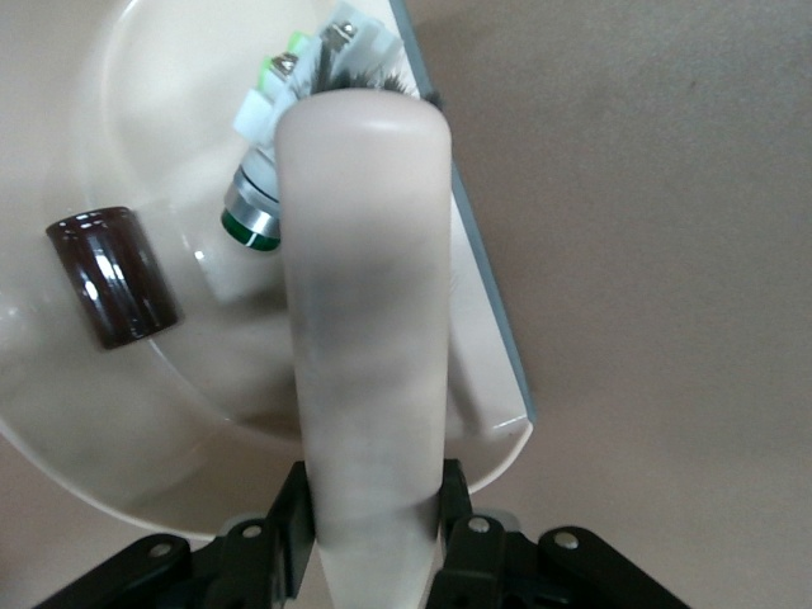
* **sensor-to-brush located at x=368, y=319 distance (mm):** 117
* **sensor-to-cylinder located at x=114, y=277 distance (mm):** 193
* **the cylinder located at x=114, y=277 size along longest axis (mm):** 54
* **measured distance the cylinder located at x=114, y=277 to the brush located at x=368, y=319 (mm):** 133
